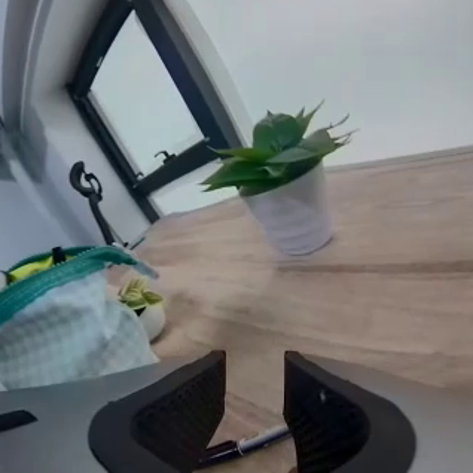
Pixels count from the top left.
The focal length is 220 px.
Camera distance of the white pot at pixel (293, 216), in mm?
approx. 232 millimeters
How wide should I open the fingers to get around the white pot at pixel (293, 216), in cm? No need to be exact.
approx. 8 centimeters
